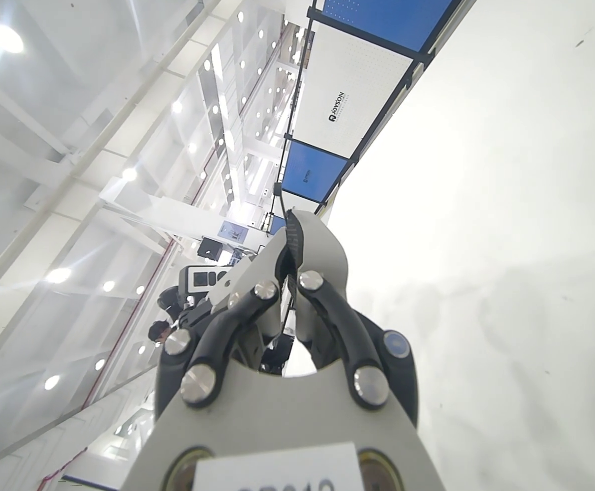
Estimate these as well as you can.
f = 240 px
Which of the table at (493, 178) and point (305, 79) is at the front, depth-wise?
the table at (493, 178)
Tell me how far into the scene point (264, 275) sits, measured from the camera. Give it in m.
0.10 m
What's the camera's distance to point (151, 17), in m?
3.54 m
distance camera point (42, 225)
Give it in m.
3.15 m
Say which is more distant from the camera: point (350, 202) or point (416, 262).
point (350, 202)
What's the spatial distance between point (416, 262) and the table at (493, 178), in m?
0.09 m
